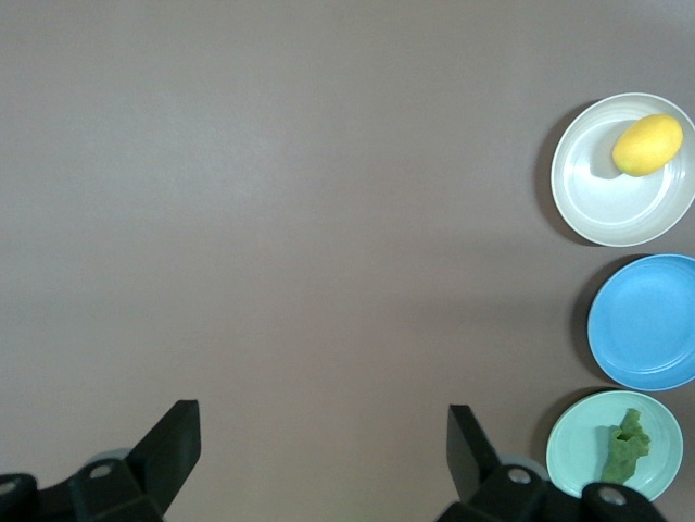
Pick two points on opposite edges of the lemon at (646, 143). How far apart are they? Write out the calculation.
True size: about 6.2 cm
Edge pixels: (630, 127), (667, 164)
Size in pixels = sqrt((667 - 630)^2 + (164 - 127)^2) = 52 px
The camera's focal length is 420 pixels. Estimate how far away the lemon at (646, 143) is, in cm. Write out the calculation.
Depth = focal length * true size / size in pixels = 420 * 6.2 / 52 = 50.1 cm
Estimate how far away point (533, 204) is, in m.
0.580
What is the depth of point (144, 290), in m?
0.607
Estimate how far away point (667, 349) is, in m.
0.605
